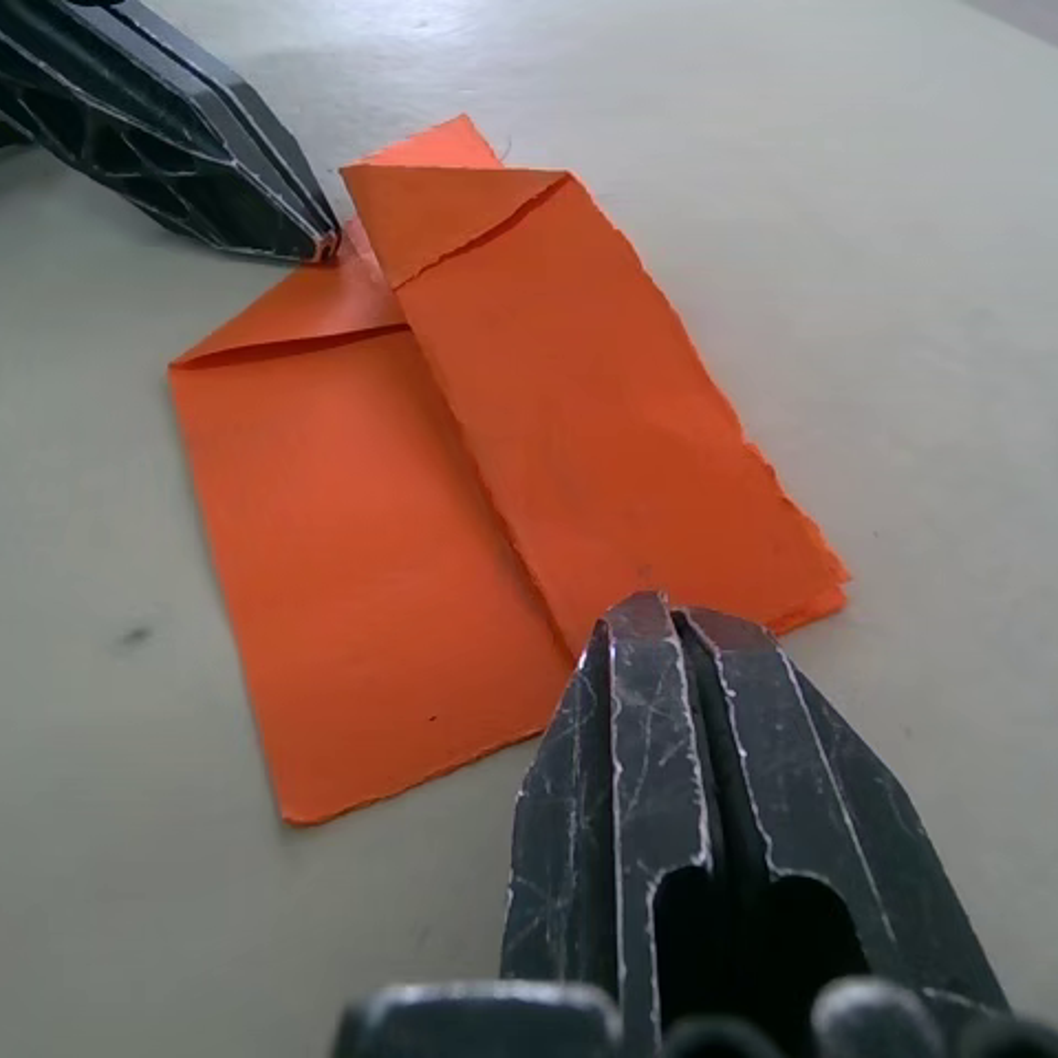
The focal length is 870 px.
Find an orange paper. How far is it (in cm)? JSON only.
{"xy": [448, 461], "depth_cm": 12.7}
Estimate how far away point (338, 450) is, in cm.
12.8
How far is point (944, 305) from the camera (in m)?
0.162
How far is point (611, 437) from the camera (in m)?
0.125
